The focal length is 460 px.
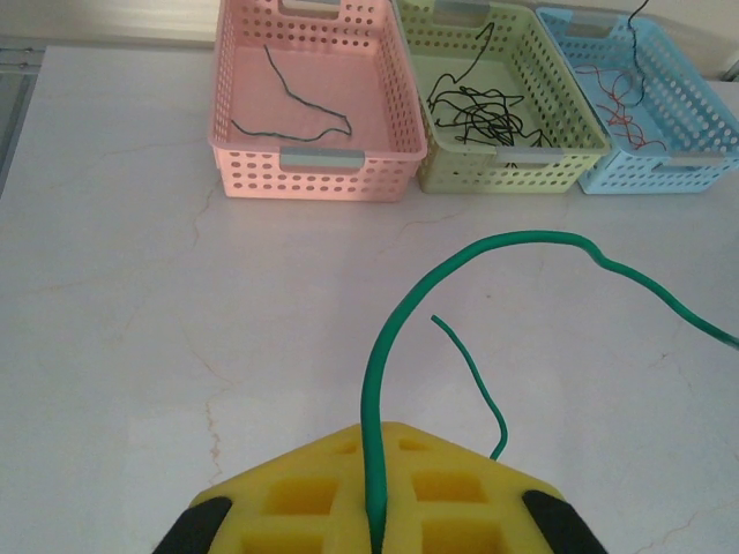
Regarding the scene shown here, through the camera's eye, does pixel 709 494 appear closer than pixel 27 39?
Yes

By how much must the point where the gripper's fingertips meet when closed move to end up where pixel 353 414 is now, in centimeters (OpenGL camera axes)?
(-1.5, -8.3, -29.3)

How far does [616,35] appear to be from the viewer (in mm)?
695

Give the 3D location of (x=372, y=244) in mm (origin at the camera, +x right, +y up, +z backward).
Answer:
(2, 34, -482)

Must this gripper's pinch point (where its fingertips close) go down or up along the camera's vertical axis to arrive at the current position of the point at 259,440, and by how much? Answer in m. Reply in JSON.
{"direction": "down", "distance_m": 0.097}

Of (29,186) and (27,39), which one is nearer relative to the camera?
(29,186)

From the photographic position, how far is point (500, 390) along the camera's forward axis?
421 millimetres

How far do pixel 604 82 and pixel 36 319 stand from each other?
810 millimetres

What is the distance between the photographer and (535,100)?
628 mm

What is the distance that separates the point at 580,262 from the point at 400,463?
1.661 ft

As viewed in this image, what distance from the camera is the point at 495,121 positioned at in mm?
614

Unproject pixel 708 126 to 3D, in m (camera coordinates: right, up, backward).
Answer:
(0.457, 0.203, -0.607)

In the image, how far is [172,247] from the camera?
1.442 feet

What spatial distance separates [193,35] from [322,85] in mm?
194

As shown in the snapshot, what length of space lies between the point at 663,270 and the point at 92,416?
605 mm

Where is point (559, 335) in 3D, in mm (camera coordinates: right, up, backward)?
(193, -60, -463)

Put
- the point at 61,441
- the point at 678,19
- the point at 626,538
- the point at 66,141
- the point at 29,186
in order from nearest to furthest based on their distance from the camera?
1. the point at 61,441
2. the point at 626,538
3. the point at 29,186
4. the point at 66,141
5. the point at 678,19

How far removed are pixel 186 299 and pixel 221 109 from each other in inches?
7.93

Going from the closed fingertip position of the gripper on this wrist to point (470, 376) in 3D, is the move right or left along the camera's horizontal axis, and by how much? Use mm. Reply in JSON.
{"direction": "right", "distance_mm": 92}

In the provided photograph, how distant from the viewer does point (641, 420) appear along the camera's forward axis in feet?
1.405

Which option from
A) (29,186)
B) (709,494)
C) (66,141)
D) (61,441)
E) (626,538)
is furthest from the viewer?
(66,141)

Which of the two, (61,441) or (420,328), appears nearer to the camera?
(61,441)

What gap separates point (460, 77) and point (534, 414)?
48.1 cm

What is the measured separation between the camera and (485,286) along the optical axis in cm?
47.9

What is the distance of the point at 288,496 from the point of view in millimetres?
72

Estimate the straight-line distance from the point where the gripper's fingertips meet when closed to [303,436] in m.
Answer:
0.298

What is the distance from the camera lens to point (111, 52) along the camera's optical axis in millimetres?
567
